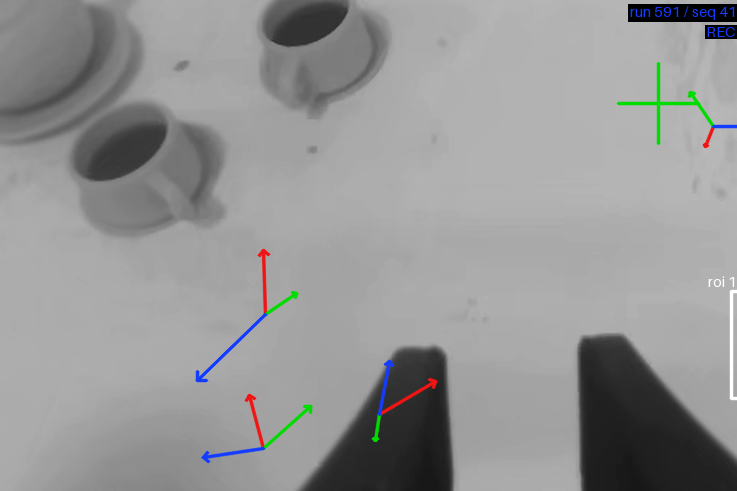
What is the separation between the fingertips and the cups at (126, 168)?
41 centimeters

